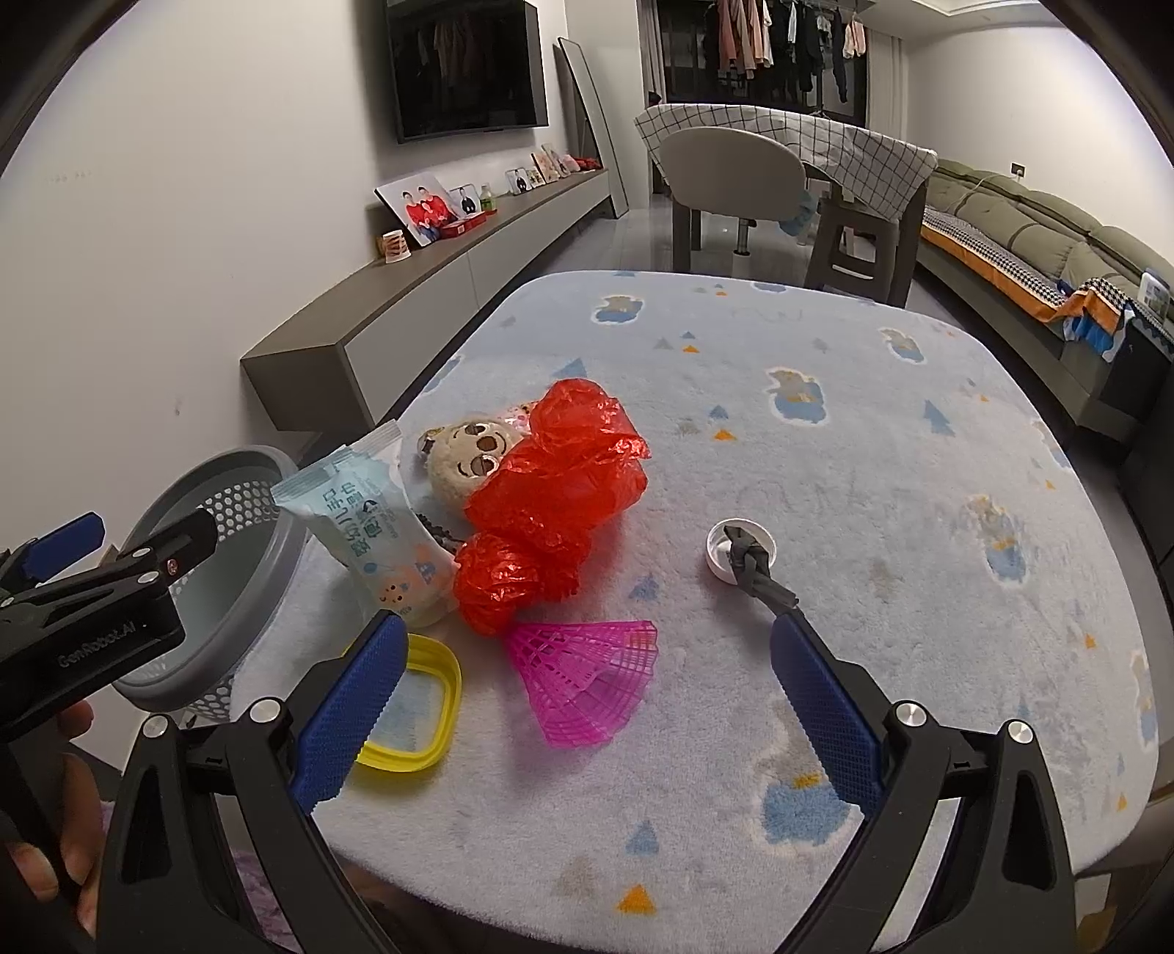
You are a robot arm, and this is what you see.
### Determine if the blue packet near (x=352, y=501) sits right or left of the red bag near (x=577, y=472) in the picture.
left

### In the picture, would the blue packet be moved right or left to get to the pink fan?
right

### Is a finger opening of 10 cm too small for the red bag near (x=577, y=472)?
no

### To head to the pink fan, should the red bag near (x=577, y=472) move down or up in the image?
down

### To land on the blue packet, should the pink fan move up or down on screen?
up

